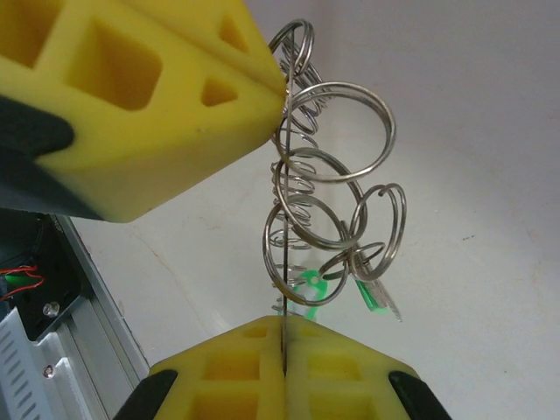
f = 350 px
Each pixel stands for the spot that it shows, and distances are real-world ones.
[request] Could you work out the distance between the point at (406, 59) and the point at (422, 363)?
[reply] Close to 21.9 cm.
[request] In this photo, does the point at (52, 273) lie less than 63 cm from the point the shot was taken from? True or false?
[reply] true
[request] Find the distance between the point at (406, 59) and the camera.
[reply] Roughly 26.8 cm from the viewpoint.
